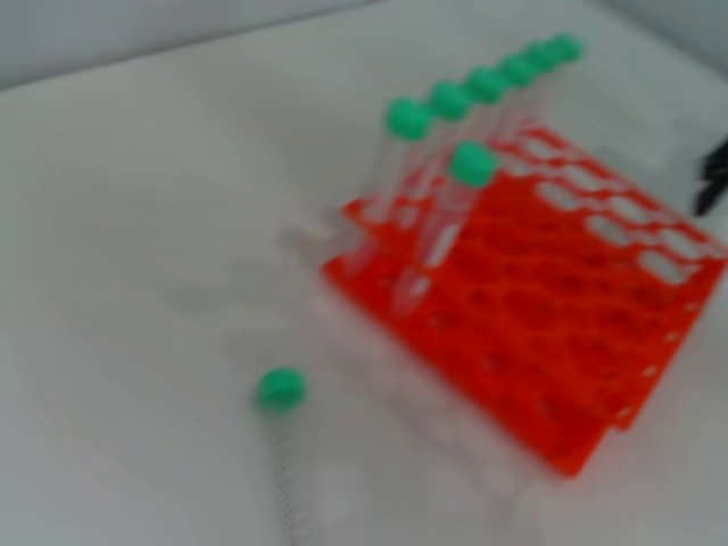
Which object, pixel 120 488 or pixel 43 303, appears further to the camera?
pixel 43 303

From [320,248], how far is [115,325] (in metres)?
0.13

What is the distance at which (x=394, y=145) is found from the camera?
0.32m

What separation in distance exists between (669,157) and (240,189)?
0.42 m

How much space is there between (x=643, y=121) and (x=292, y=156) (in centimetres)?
39.2

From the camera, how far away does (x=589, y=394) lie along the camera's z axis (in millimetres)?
322

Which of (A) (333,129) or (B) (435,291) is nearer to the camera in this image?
(B) (435,291)

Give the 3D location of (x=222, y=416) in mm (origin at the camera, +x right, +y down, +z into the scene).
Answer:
(-60, 63, 311)

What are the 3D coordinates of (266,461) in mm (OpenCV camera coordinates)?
(-39, 81, 304)

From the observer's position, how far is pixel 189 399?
31.1cm

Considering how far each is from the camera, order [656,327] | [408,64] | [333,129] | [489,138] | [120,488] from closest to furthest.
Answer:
1. [120,488]
2. [656,327]
3. [489,138]
4. [333,129]
5. [408,64]

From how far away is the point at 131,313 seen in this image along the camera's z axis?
1.091 ft

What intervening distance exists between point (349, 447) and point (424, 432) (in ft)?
0.14

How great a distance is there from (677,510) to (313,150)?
0.997 ft

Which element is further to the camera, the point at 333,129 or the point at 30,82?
the point at 333,129

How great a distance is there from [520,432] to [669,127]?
0.46 meters

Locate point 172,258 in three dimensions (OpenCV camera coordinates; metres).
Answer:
(-0.096, -0.009, 0.365)

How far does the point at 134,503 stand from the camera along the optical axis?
0.27 m

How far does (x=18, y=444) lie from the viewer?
0.27m

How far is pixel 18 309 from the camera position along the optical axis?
12.39 inches

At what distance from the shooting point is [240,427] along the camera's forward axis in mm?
310

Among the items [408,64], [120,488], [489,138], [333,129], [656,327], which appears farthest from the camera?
[408,64]

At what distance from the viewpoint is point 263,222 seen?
40.7 centimetres
